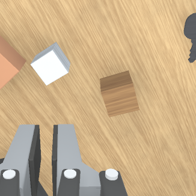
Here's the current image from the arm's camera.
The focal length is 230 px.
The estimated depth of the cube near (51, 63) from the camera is 22 cm.
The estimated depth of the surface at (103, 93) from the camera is 23 cm.
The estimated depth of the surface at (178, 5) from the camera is 23 cm.
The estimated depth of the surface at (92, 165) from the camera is 33 cm.
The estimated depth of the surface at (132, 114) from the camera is 28 cm.
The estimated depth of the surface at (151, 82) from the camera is 27 cm.
